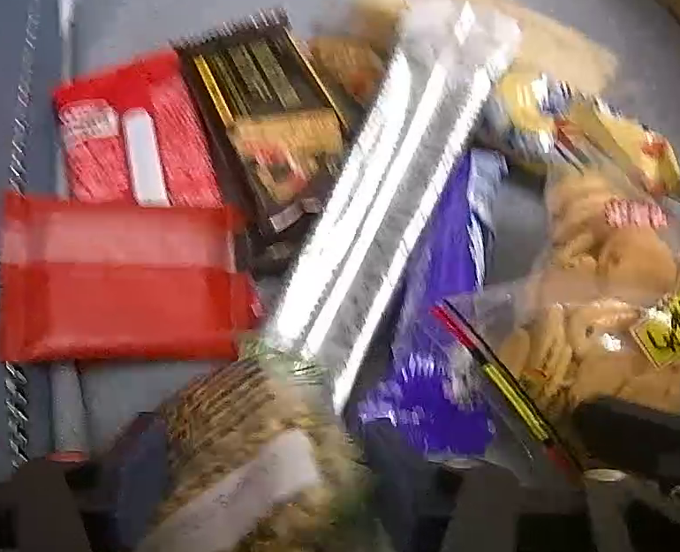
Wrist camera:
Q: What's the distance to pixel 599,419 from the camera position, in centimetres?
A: 14.4 centimetres
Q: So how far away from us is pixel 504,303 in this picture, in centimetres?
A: 17.4 centimetres
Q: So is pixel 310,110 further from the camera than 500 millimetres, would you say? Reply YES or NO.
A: NO
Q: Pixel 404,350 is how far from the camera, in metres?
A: 0.185 metres
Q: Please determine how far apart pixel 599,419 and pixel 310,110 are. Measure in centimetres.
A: 14.9 centimetres
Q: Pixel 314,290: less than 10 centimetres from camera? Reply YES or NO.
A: NO
